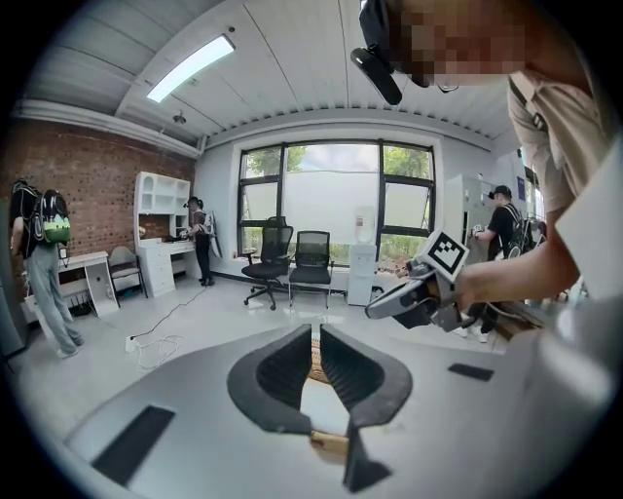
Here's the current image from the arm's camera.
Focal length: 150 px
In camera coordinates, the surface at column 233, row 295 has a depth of 203 cm.
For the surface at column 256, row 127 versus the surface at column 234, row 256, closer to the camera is the surface at column 256, row 127.
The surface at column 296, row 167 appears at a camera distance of 248 cm.
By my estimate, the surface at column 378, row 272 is 224 cm from the camera.
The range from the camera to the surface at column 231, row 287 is 233 cm.
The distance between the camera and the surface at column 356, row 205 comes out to 238 cm.
